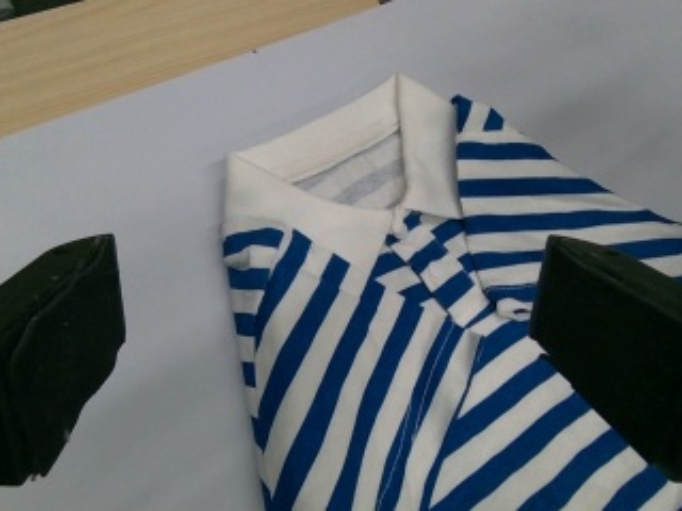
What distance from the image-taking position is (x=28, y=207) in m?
0.188

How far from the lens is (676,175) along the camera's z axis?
0.291m

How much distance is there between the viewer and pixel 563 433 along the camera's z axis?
0.203 metres

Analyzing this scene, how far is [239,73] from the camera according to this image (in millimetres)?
248

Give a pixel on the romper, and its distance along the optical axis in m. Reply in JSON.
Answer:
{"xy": [444, 352], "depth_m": 0.198}

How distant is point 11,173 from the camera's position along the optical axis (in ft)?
0.634

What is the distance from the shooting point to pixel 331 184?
226 mm

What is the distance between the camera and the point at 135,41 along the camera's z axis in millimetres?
268

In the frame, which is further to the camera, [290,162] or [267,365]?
[290,162]

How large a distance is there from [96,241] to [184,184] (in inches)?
5.24

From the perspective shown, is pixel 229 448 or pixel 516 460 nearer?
pixel 229 448

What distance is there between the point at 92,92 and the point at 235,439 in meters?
0.203

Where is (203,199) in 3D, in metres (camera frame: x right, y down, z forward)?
(-0.064, -0.026, 0.210)

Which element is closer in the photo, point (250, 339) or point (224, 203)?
point (250, 339)

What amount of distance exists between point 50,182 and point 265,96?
0.377ft

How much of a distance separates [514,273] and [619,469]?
0.296 ft

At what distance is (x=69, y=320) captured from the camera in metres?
0.072

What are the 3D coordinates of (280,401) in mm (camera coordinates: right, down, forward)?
(-22, 52, 163)
